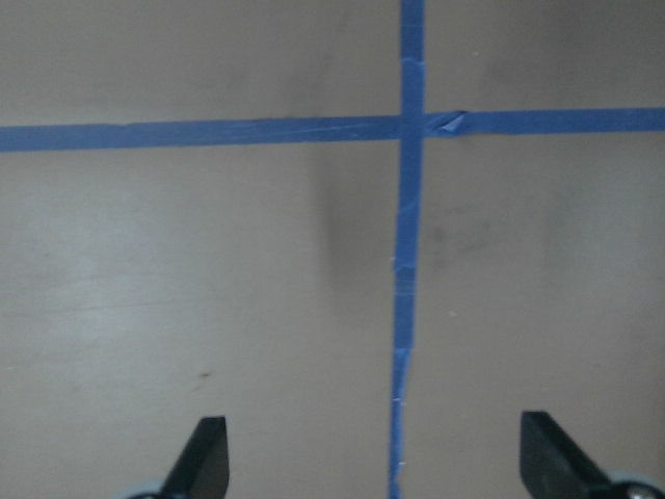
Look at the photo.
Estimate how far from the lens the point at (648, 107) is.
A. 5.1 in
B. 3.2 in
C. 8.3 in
C
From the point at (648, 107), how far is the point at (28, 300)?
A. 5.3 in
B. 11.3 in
B
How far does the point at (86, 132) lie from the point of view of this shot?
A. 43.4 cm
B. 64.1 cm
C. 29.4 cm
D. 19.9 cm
D
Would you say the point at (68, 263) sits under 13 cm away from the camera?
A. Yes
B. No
B
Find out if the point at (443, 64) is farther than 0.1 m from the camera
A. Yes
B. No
A
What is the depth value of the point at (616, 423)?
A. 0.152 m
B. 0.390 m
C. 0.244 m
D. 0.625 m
C
